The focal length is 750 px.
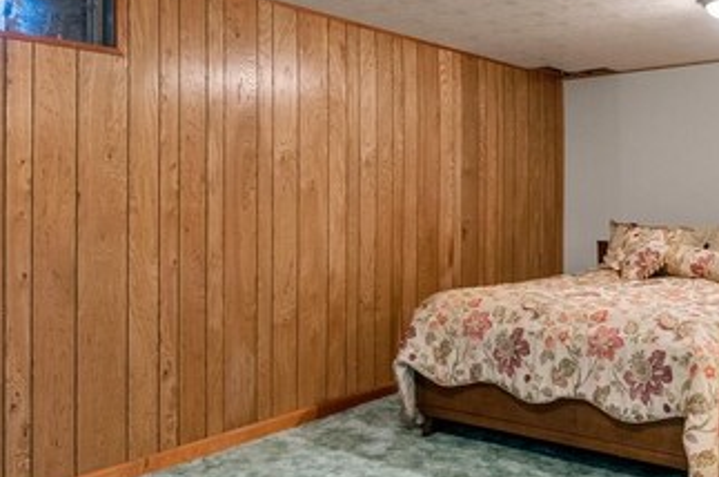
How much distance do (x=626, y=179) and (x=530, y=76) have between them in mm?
1098

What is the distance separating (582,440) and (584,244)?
10.1 ft

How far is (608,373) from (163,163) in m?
2.08

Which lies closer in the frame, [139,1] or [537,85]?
[139,1]

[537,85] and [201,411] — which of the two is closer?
[201,411]

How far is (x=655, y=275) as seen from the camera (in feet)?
14.7

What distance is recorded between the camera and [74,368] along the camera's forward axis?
307cm

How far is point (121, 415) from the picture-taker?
3217 millimetres

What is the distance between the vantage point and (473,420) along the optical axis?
3497 mm

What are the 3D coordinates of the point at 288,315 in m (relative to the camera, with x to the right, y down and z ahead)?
(-0.36, 0.39, 3.92)

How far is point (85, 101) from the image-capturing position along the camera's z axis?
3075 mm

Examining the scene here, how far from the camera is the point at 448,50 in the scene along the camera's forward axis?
16.0ft

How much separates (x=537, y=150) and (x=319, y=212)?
7.87 ft

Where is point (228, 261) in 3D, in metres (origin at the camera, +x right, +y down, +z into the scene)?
(-0.61, 0.11, 3.62)

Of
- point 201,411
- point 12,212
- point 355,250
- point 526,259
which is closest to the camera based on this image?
point 12,212

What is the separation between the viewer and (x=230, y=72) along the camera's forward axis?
3.60 m

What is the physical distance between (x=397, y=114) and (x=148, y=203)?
1.79 m

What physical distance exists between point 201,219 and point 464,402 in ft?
4.88

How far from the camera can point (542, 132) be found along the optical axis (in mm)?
5811

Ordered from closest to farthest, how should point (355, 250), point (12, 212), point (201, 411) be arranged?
1. point (12, 212)
2. point (201, 411)
3. point (355, 250)

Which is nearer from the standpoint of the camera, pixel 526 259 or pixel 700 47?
pixel 700 47

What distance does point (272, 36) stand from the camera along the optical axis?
3792mm

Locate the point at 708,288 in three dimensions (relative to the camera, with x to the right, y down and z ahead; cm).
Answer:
(186, 27, 386)
